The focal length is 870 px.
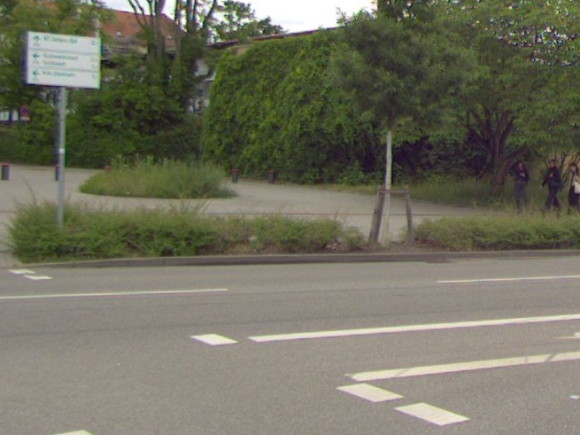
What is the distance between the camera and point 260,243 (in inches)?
638

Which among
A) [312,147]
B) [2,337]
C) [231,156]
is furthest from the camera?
[231,156]

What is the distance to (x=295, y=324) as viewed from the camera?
9.09 metres

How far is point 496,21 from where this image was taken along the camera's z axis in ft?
82.2

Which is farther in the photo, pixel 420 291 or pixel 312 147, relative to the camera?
pixel 312 147

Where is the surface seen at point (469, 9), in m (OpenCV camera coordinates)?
(5.28, -5.96, 25.39)

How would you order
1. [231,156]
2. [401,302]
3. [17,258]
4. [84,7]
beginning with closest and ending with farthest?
[401,302]
[17,258]
[231,156]
[84,7]

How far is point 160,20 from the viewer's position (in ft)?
160

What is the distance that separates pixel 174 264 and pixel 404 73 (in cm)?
520

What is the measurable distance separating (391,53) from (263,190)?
1414 centimetres

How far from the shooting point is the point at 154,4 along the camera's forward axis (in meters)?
47.2

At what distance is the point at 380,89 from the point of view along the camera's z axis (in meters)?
15.6

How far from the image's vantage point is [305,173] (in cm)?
3443

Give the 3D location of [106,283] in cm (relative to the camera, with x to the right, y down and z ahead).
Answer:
(-227, 80, 1213)

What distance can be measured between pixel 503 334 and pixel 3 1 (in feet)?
159

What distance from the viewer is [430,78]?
16.3 meters

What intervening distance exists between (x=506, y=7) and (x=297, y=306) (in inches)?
630

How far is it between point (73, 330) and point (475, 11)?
18.9 m

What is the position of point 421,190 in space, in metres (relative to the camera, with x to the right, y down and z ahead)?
(4.51, -0.87, 30.07)

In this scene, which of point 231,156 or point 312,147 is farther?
point 231,156

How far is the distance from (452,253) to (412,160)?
67.3 ft

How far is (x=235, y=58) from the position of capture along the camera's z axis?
39264 mm

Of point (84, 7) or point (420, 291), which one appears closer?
point (420, 291)
